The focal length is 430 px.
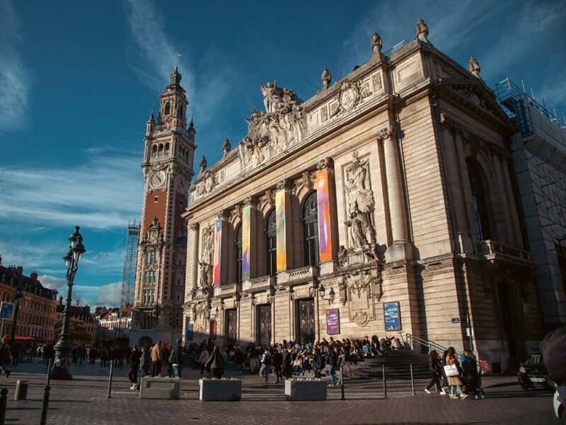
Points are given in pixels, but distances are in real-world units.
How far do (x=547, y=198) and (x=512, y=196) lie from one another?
3189mm

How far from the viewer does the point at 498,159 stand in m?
30.5

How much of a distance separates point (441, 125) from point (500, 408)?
59.9 ft

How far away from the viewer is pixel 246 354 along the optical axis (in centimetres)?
2966

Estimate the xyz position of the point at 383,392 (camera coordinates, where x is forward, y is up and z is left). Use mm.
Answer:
(16109, -6681, -3715)

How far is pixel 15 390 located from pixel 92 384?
616 cm

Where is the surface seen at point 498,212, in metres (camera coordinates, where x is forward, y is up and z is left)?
(28.83, 0.02, -14.30)

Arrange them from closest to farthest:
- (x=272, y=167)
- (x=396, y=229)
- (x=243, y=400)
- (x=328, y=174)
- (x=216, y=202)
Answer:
(x=243, y=400) → (x=396, y=229) → (x=328, y=174) → (x=272, y=167) → (x=216, y=202)

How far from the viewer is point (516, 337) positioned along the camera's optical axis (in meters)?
25.5

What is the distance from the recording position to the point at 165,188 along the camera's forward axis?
70.6 metres

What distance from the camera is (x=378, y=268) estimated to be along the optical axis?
25578 millimetres

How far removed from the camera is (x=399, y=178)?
26516 millimetres

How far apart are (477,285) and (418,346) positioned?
4.57 m

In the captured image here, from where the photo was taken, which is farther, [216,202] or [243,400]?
[216,202]

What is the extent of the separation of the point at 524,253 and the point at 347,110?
1474cm

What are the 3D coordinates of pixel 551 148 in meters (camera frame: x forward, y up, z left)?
(32.50, 4.79, -20.10)

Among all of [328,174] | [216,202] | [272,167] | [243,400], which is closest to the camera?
[243,400]

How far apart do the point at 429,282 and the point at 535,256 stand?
10062 millimetres

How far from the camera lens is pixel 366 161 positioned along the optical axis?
1131 inches

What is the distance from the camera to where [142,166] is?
243 feet

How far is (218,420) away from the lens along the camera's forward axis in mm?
9828

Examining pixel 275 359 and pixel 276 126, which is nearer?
pixel 275 359
